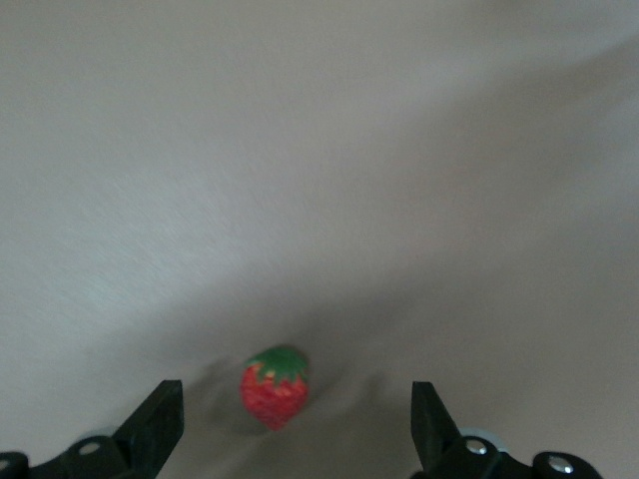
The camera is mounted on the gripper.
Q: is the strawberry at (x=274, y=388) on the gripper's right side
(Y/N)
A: N
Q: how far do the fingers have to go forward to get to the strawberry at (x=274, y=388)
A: 0.8 cm
